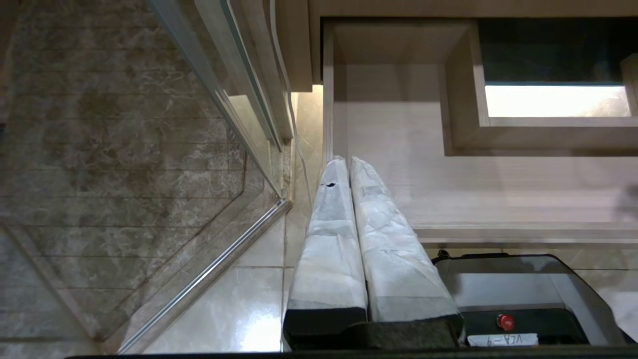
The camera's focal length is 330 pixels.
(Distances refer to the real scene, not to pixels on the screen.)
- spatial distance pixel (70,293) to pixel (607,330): 116.6 centimetres.
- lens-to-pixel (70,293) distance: 82.2 centimetres.
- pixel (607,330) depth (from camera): 56.3 centimetres.
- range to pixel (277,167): 85.3 centimetres.
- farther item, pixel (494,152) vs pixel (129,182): Pixel (129,182).
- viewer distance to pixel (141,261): 82.1 centimetres.
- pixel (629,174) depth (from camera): 62.1 centimetres.
